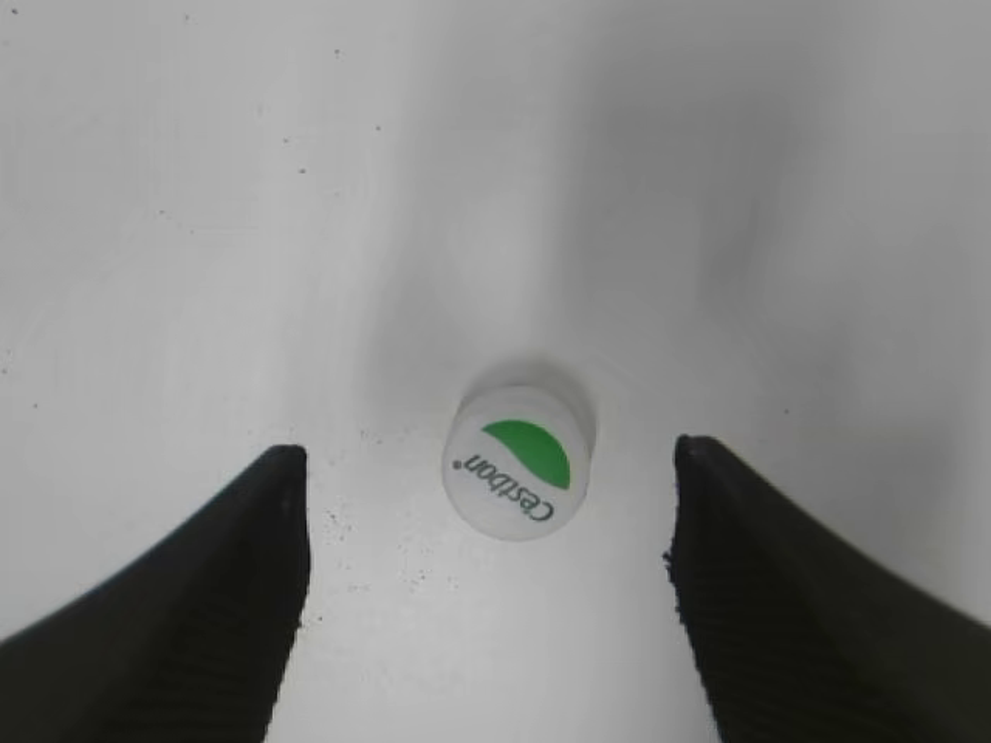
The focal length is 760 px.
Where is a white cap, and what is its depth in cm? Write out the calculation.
Location: (517, 448)
Opposite edges: (516, 386), (516, 539)
Size in pixels = 539 − 386 = 153 px
Actual size ≈ 3.1 cm
Distance = focal length × actual size / size in pixels = 760 × 3.1 / 153 = 15.4 cm
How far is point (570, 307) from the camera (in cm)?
15.8
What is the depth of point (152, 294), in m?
0.17
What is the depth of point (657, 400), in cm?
16.0
